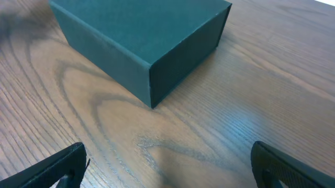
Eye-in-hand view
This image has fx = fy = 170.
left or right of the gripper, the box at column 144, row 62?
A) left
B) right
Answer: A)
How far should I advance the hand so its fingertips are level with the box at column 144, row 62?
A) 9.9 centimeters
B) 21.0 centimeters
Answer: A)
